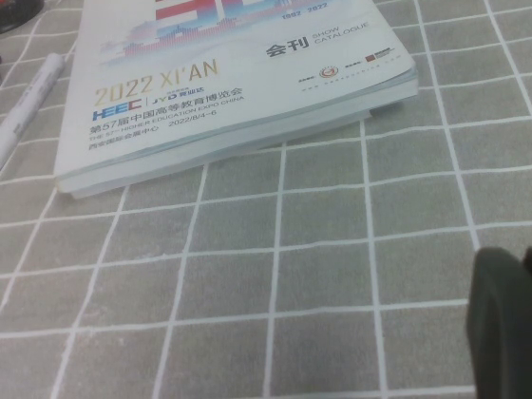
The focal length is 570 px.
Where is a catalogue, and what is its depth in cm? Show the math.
Position in the image: (229, 47)
Opposite edges: (68, 89), (373, 2)
Apparent size = sqrt((373 - 68)**2 + (89 - 2)**2) = 317 px
Actual size ~ 20.6 cm
Depth = focal length * actual size / apparent size = 570 * 20.6 / 317 = 37.0 cm
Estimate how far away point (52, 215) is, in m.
0.33
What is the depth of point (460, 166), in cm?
29.3
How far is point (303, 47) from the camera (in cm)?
35.3
